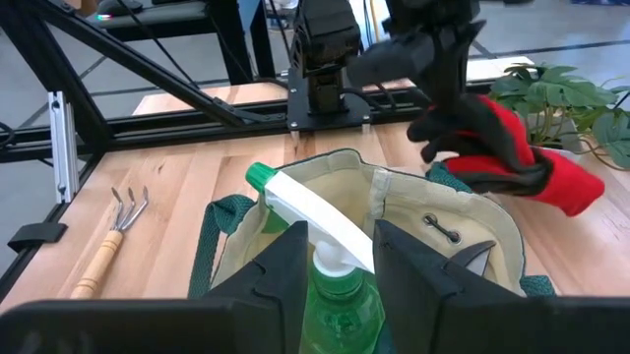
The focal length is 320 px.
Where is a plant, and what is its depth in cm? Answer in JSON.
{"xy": [552, 97], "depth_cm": 28.3}
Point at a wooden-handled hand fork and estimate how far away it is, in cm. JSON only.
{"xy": [86, 286], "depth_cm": 30.9}
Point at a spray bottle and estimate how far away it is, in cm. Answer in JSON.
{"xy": [345, 257], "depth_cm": 16.3}
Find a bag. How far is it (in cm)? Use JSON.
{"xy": [372, 192], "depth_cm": 21.6}
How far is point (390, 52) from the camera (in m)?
0.205
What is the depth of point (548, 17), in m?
2.978
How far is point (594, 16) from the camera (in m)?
2.881
